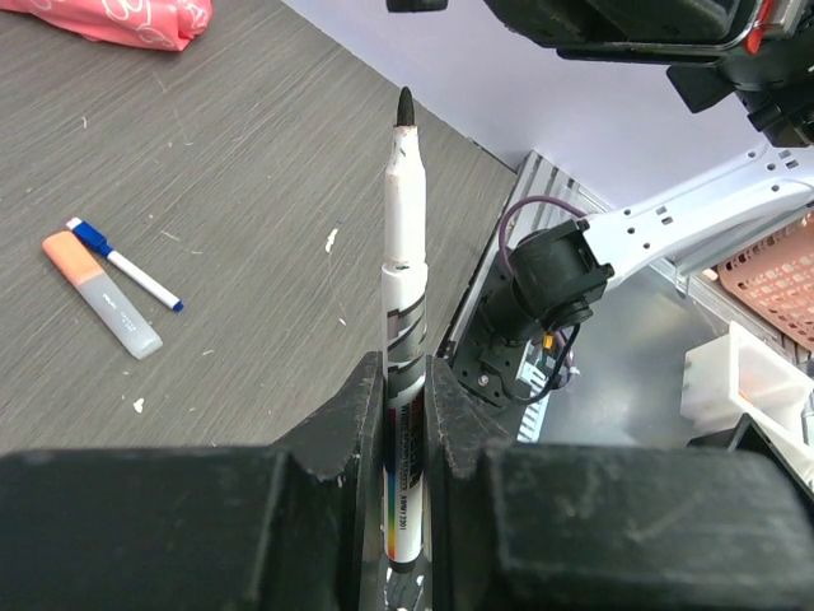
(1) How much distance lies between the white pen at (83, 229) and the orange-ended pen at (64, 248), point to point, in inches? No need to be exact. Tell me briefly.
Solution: 1 inch or so.
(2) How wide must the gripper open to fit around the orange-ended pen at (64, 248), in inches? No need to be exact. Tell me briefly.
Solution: Close to 1 inch.
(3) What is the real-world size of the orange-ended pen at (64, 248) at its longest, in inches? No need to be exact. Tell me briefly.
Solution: Probably 5 inches.
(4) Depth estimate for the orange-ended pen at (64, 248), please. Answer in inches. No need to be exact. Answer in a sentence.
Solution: The camera is 15 inches from the orange-ended pen at (64, 248).
